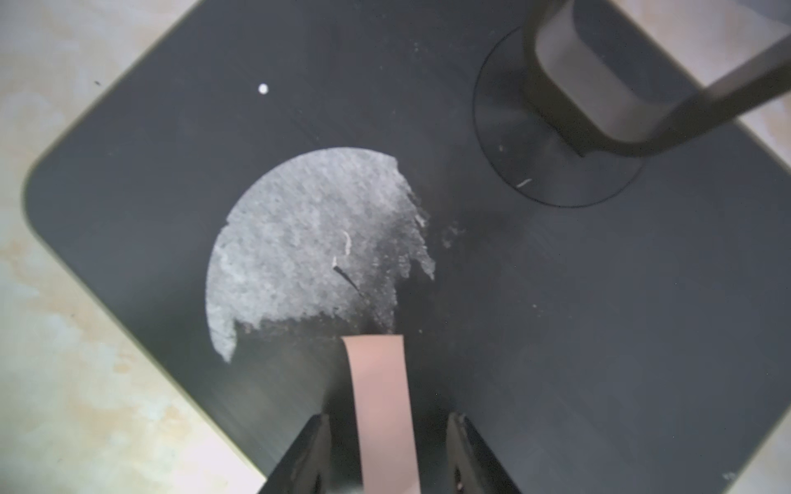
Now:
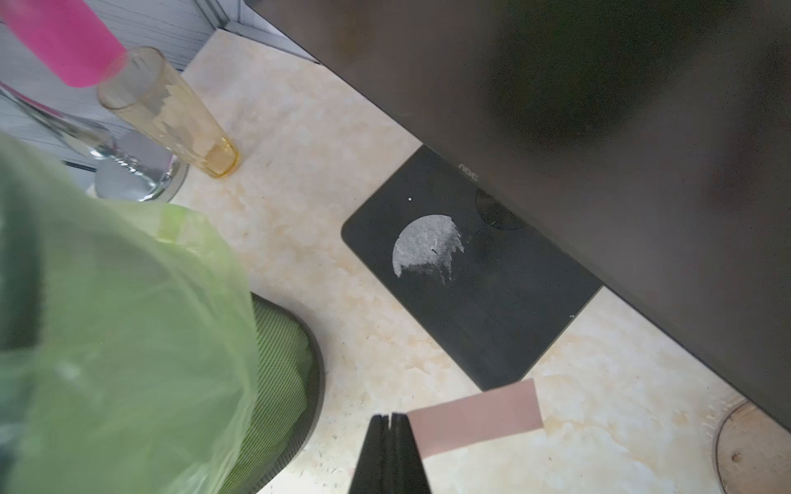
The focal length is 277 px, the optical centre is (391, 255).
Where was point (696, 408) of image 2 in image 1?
out of view
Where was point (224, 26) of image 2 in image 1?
out of view
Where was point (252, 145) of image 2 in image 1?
out of view
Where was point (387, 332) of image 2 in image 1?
out of view
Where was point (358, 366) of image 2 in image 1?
out of view
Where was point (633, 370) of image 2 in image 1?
out of view
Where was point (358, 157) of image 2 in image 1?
out of view
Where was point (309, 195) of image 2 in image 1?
out of view
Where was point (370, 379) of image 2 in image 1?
out of view
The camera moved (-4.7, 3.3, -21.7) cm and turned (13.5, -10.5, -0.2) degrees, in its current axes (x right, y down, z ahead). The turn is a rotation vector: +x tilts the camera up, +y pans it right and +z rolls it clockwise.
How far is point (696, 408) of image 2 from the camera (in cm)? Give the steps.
In image 1: out of view, so can't triangulate
Estimated depth ≈ 23.7 cm
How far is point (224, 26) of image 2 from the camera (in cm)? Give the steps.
In image 1: out of view, so can't triangulate
Estimated depth ≈ 49.8 cm
